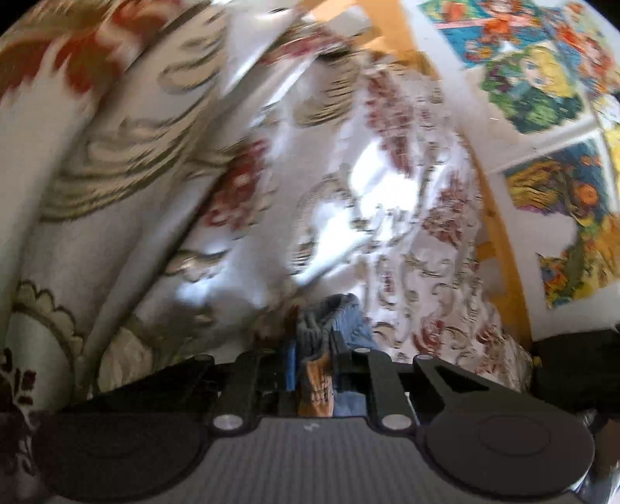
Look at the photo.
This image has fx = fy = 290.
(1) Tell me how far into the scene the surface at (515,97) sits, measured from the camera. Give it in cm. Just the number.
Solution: 54.8
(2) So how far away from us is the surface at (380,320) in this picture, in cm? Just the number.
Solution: 29.2
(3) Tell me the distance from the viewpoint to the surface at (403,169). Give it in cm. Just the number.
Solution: 28.9
